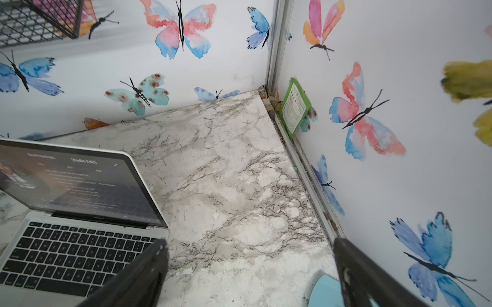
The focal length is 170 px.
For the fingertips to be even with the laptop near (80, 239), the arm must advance 0.172 m.
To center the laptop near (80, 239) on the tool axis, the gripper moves 0.341 m left and 0.215 m down.
